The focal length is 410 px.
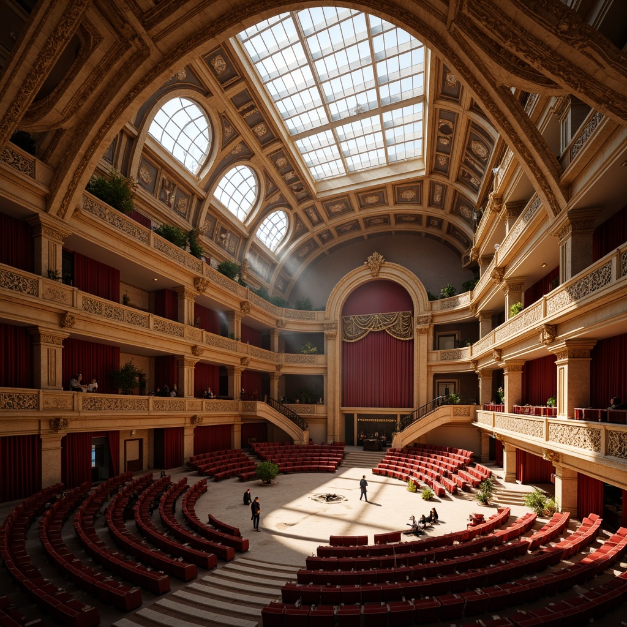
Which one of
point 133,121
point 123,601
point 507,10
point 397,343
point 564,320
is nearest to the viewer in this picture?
point 123,601

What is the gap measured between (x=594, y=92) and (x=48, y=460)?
17.7 m

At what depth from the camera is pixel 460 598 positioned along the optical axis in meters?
7.15

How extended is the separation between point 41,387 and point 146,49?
11.5 metres

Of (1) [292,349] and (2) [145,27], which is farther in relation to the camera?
(1) [292,349]

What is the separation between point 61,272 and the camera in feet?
48.3

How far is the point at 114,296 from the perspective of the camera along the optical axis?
57.8 ft

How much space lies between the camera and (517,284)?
17.1m

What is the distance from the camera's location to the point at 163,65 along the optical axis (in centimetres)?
1384

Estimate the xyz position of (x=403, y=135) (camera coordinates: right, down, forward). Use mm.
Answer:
(5220, -10316, 23719)

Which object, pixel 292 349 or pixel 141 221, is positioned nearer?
pixel 141 221

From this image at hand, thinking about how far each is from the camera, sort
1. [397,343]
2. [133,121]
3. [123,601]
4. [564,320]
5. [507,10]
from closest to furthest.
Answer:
[123,601] < [507,10] < [564,320] < [133,121] < [397,343]

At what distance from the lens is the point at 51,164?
13.9 metres

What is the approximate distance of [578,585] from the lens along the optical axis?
326 inches

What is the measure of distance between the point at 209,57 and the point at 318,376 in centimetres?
2171

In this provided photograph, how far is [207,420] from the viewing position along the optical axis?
70.8 feet

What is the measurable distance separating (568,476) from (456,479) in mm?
5738

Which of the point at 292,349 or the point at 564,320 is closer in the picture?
the point at 564,320

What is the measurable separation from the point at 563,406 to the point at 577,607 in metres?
6.02

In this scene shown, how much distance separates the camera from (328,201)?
28906mm

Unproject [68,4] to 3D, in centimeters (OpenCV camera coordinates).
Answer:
(-635, -802, 1065)

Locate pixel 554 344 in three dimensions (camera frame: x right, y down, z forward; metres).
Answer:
(7.14, 0.92, 12.16)

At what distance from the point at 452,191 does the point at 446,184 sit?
1.91 feet
